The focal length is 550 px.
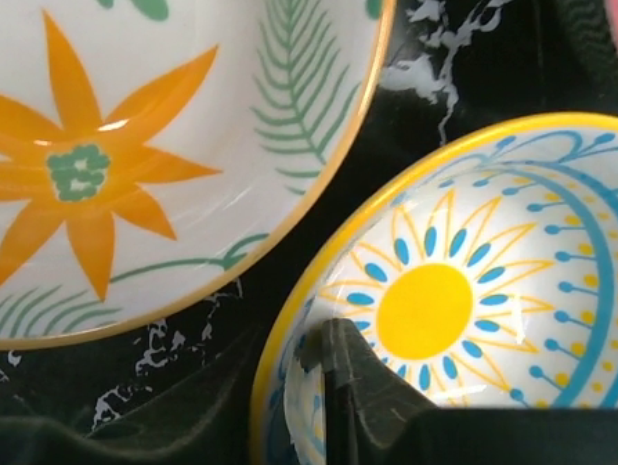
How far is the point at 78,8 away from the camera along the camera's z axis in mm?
120

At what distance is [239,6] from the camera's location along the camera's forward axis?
0.385 ft

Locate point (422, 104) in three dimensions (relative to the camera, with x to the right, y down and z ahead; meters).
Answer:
(0.031, -0.035, 0.152)

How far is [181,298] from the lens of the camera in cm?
9.6

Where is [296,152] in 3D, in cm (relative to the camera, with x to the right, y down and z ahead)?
(-0.2, -1.4, 9.9)

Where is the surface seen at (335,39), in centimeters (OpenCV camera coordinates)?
(0.5, -3.3, 9.6)

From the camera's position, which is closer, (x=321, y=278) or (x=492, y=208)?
(x=321, y=278)

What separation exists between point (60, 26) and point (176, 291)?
0.066m

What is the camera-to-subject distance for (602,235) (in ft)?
0.456

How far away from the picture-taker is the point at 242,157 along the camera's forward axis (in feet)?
0.357

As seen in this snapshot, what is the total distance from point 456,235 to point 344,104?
7.1 cm

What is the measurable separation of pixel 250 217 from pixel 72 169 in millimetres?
49

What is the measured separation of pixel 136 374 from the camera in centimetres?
15.7

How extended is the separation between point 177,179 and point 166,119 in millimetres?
17

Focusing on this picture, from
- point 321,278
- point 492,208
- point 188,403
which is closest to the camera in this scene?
point 188,403

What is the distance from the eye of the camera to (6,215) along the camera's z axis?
0.112 metres

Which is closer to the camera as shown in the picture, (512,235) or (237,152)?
(237,152)

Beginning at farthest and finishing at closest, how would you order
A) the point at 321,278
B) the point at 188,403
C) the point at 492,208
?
the point at 492,208, the point at 321,278, the point at 188,403

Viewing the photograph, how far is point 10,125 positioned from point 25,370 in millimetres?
69

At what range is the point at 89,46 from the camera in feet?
0.400

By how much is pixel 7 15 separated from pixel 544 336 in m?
0.158

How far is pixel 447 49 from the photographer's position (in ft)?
0.488

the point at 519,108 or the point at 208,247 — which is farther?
the point at 519,108
